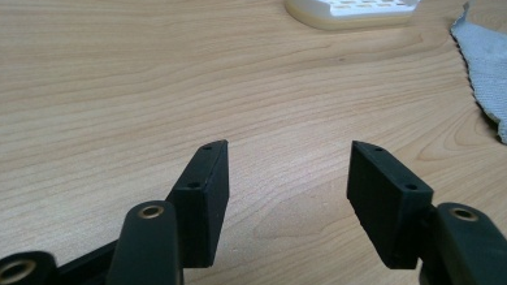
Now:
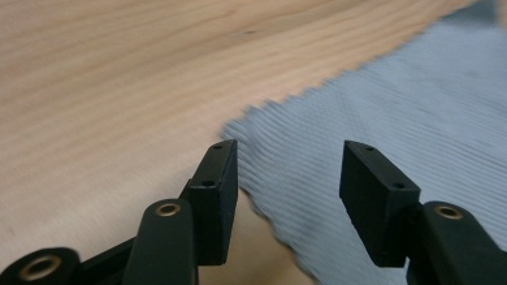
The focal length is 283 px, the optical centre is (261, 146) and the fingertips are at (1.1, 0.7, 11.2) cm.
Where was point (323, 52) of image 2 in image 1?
[391, 79]
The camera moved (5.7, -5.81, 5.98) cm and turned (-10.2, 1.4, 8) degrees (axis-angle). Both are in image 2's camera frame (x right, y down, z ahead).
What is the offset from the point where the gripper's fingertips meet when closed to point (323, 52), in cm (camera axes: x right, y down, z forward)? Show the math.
Match in image 1: (391, 79)
Lens distortion: small
Without the rotation = (391, 79) rotated by (10.2, -1.4, -8) degrees = (376, 6)
Disparity in x = 376 - 323 = 53 px
Pixels from centre = 376 - 261 = 115 px
Depth = (focal length * move right - pixels from centre * move ahead) / disparity = (283 * 5.7 - 115 * 5.98) / 53 = (1613.1 - 687.7) / 53 = 925.4 / 53 = 17.5 cm
Right of the camera = (x - centre x) * depth / focal length = (323 - 261) * 17.5 / 283 = 3.8 cm
Down from the camera = (y - centre y) * depth / focal length = (52 - 146) * 17.5 / 283 = -5.8 cm
From the fingertips = (right, down, depth) - fingertips = (3.8, -5.8, 17.5) - (1.1, 0.7, 11.2) = (2.7, -6.5, 6.3) cm
Is that point where the fingertips would close? no
